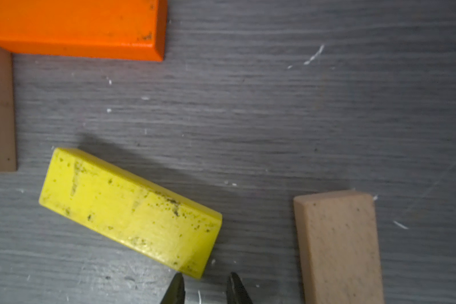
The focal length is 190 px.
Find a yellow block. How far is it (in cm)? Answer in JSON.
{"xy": [157, 222], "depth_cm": 9.1}
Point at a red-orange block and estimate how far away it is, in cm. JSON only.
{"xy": [84, 28], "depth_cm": 9.0}
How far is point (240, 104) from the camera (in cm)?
9.8
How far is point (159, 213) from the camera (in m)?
0.091
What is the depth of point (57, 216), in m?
0.112
